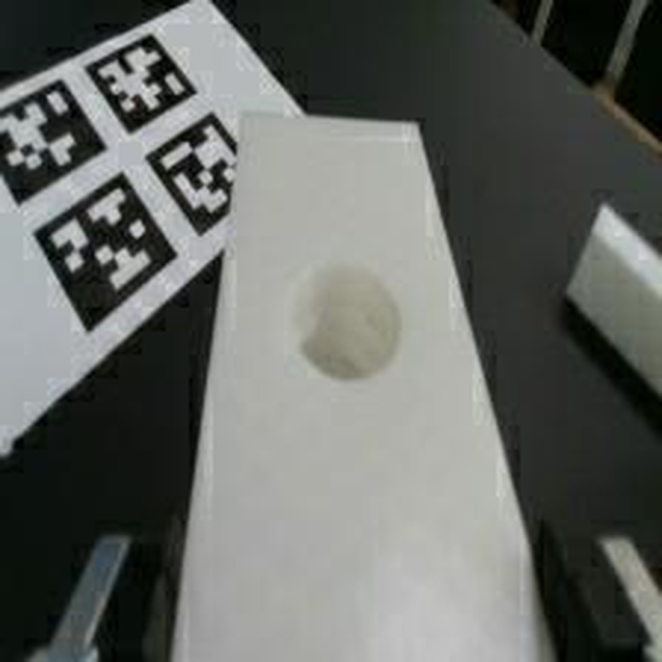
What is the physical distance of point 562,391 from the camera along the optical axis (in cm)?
25.6

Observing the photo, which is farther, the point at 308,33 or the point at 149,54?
the point at 308,33

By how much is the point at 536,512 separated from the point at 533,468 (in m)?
0.01

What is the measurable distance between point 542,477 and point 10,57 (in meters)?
0.32

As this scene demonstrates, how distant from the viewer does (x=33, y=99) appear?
0.865ft

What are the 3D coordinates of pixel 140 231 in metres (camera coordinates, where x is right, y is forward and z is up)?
(-0.100, 0.240, 0.027)

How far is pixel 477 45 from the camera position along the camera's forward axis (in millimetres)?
403

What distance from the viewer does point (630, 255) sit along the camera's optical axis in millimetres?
265

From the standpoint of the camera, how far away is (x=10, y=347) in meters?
0.20

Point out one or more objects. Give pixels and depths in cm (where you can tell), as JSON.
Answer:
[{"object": "marker board", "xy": [119, 149], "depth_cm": 26.2}, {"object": "white cabinet panel", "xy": [326, 415]}]

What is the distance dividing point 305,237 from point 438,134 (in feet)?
0.81

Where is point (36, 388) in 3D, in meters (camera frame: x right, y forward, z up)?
(-0.124, 0.195, -0.015)

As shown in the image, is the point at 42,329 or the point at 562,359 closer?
the point at 42,329

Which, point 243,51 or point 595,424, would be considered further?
point 243,51

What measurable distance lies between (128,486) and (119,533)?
0.038ft

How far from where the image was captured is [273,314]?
98mm

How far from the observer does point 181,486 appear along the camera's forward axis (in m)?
0.19

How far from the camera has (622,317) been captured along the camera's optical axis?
0.27m
